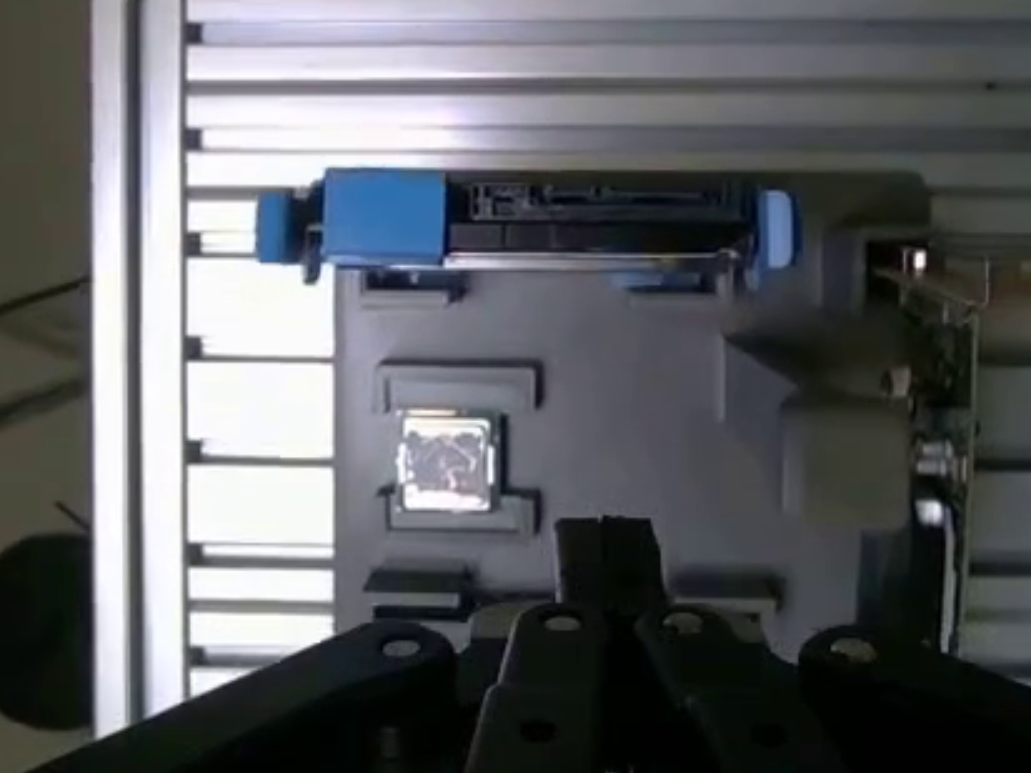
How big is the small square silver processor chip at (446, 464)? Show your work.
True size ≈ 3.6 cm
Endpoints: (446, 411), (446, 511)
Size in pixels = 511 − 411 = 100 px
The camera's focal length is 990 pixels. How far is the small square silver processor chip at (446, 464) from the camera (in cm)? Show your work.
Depth = focal length × true size / size in pixels = 990 × 3.6 / 100 = 35.6 cm
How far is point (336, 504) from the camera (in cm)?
36.6
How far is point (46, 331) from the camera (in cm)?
120.0
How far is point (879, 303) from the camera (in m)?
0.31
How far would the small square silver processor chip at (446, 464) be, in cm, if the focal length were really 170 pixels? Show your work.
Depth = focal length × true size / size in pixels = 170 × 3.6 / 100 = 6.1 cm
